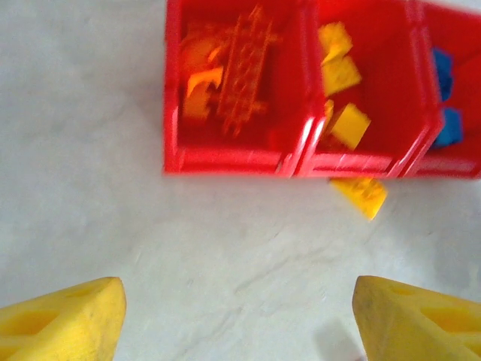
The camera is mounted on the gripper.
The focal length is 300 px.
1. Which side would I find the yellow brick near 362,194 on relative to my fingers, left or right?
right
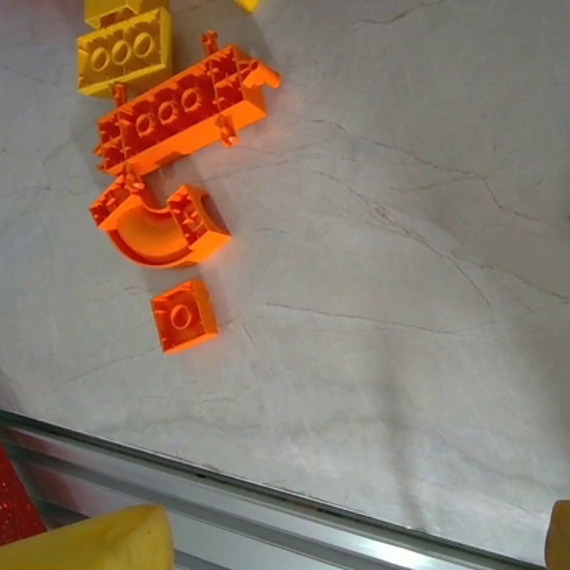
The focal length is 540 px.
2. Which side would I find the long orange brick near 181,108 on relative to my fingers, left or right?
left
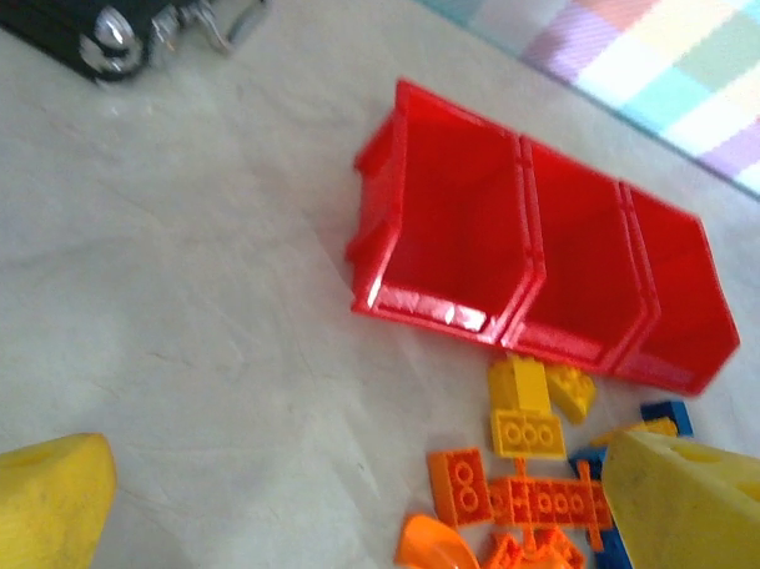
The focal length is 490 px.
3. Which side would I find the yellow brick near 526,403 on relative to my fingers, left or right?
right
